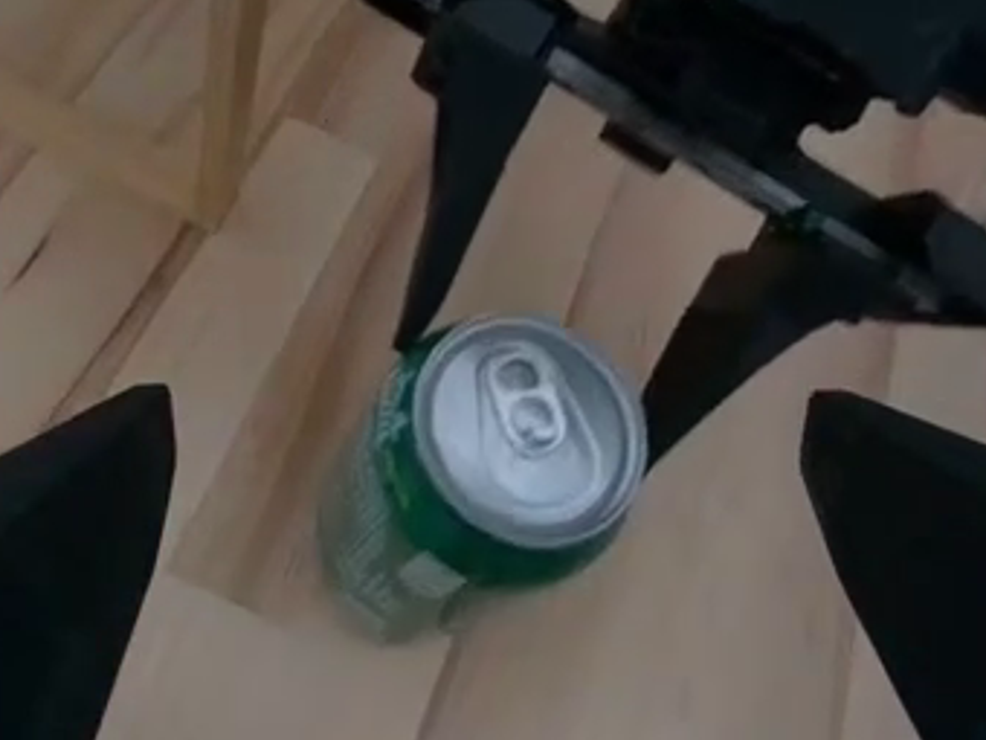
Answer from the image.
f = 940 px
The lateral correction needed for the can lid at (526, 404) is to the right.
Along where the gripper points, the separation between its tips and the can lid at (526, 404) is 0.09 meters.
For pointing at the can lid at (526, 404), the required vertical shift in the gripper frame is down.
